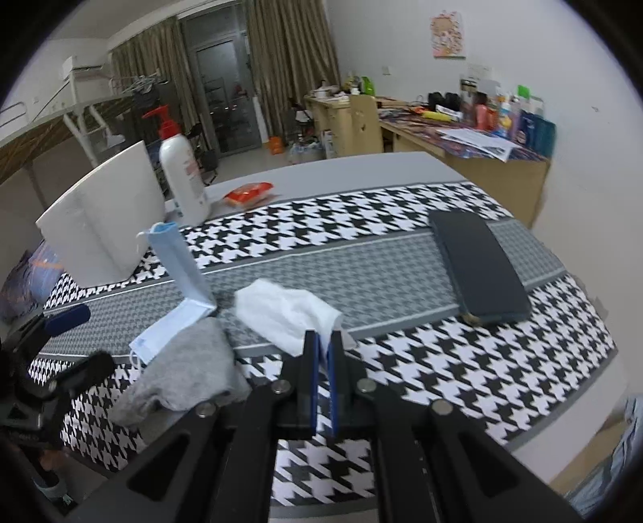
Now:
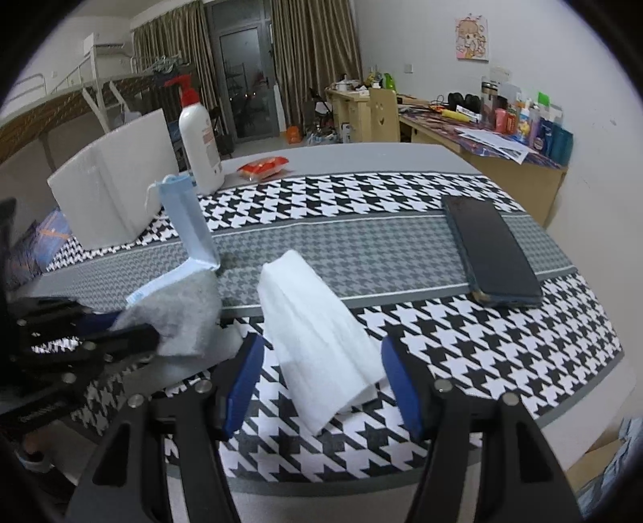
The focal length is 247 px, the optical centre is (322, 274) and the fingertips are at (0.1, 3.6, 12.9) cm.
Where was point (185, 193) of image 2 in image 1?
[174, 243]
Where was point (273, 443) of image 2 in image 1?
[285, 472]
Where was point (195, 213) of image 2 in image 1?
[186, 260]
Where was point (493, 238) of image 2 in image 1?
[481, 253]
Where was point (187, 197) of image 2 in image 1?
[177, 246]
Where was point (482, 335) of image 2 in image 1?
[472, 355]
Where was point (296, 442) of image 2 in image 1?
[306, 470]
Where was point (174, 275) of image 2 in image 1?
[173, 320]
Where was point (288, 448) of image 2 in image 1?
[299, 476]
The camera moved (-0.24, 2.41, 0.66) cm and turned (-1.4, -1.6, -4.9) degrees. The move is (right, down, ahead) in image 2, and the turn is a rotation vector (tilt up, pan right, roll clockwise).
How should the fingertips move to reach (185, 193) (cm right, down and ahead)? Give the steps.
Match in image 1: (174, 243)
Lens distortion: too large to triangulate
Estimated depth ~ 16.1 cm
Right of the camera ~ -10.5 cm
Down from the camera ~ -6.2 cm
From the fingertips = (right, down, depth) - fingertips = (-10.5, -6.2, 16.1) - (0.1, 3.6, 12.9) = (-10.6, -9.8, 3.2) cm
If I closed now, would that point be between the fingertips? no
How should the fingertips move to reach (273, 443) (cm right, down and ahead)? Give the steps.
Match in image 1: (285, 472)
Lens distortion: too large to triangulate
Estimated depth ~ 11.3 cm
Right of the camera ~ -2.7 cm
Down from the camera ~ 9.5 cm
From the fingertips = (right, down, depth) - fingertips = (-2.7, 9.5, 11.3) - (0.1, 3.6, 12.9) = (-2.8, 5.9, -1.6) cm
If I closed now, would that point be between the fingertips? no
